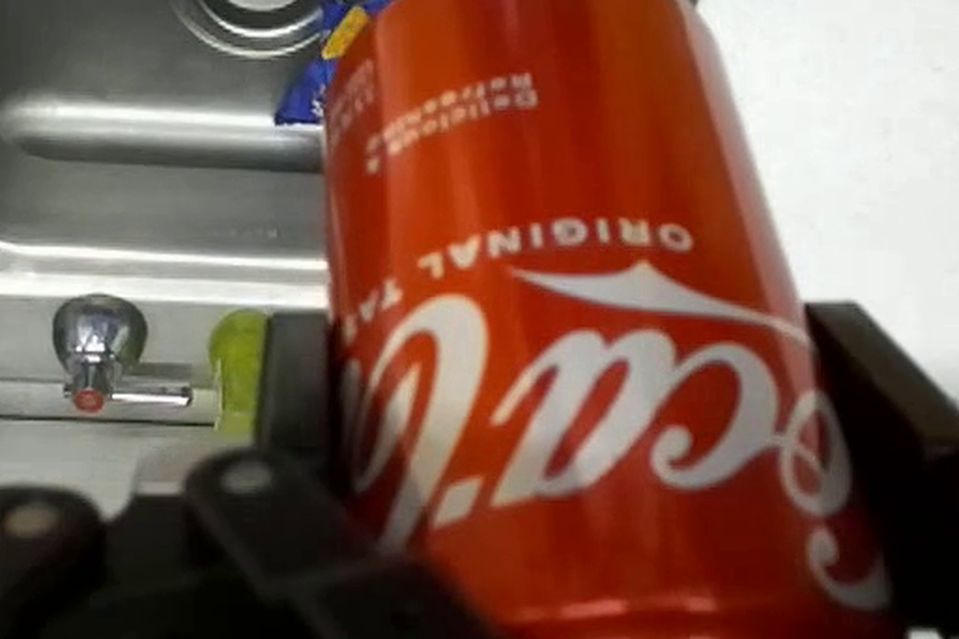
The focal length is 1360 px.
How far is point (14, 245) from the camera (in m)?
0.811
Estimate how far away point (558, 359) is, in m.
0.136
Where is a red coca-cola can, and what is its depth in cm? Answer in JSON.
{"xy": [595, 454], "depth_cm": 13.0}
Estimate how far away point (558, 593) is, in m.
0.123
